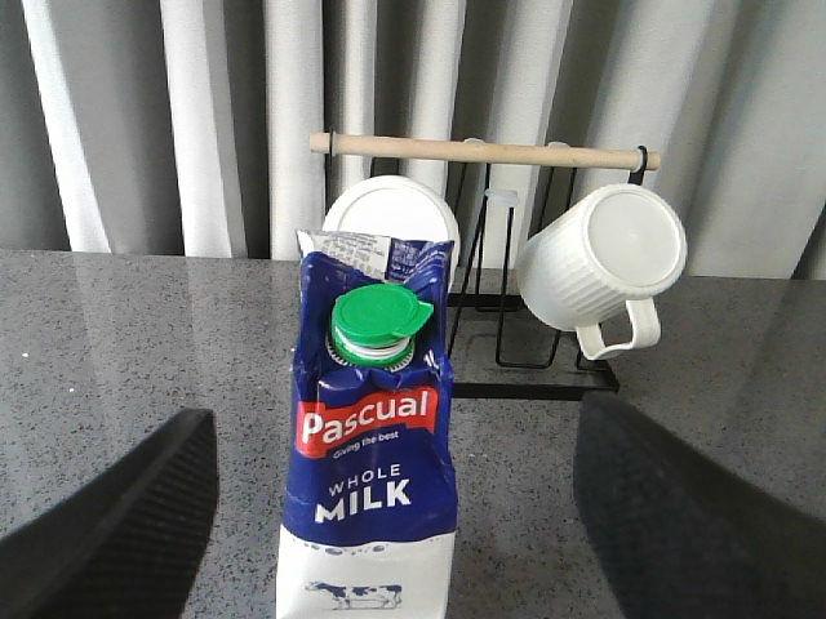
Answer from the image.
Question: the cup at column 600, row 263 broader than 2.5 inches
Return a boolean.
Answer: True

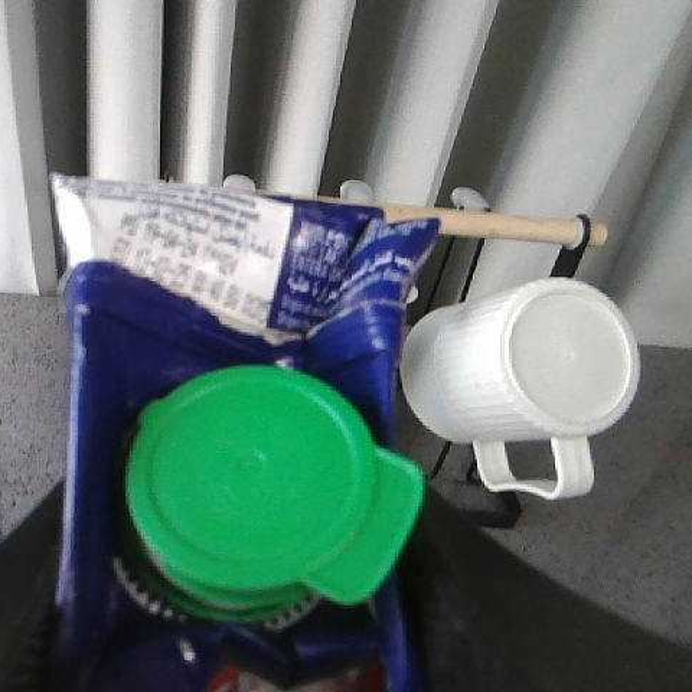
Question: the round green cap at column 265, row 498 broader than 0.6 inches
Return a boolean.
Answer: True

